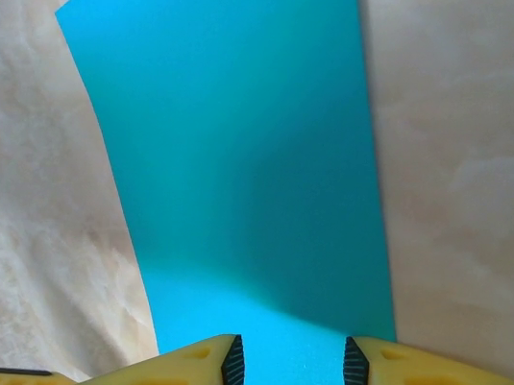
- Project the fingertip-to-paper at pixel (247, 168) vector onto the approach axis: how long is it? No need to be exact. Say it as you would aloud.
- two centimetres
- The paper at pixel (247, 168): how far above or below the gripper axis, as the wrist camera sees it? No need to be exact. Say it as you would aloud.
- up four centimetres
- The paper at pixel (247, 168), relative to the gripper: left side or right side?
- left
